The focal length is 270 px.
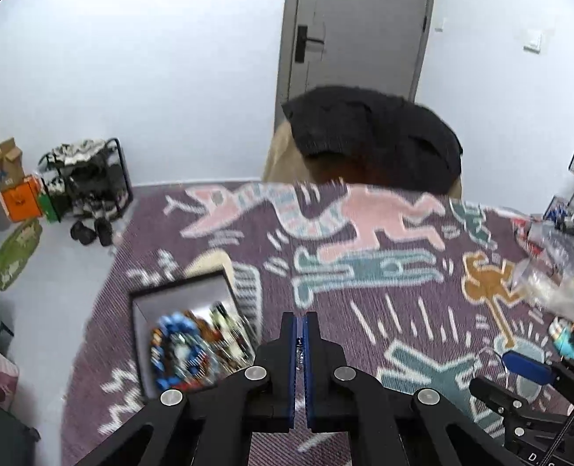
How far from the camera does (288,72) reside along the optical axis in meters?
1.359

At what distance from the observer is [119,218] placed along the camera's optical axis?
1553 mm

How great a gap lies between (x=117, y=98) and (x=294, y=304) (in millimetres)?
1702

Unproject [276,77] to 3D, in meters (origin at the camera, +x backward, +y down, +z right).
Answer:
(-1.382, -0.903, -0.066)

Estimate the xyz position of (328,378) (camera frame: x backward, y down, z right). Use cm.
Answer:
(-7.6, 4.6, 1.3)

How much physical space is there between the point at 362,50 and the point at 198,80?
3.164ft

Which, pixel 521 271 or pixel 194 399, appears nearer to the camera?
pixel 194 399

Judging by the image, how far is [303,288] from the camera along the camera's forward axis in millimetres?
324

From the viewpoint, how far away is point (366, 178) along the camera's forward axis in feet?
2.150

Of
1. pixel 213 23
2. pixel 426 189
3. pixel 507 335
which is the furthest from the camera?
pixel 213 23

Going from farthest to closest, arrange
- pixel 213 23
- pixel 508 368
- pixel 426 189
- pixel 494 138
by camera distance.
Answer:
1. pixel 213 23
2. pixel 494 138
3. pixel 426 189
4. pixel 508 368

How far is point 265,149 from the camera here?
5.550 feet

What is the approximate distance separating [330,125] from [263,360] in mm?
579

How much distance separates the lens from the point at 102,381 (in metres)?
0.197

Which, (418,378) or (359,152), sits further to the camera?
(359,152)

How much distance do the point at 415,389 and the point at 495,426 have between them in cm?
12.2

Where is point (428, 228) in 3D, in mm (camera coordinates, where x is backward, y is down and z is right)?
(-437, -10, 253)

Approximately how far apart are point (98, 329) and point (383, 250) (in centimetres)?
39.7

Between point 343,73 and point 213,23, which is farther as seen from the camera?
point 343,73

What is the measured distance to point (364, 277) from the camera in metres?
0.343

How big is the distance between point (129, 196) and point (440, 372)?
6.475ft

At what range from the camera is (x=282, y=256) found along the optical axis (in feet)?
1.197

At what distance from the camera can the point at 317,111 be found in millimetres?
594
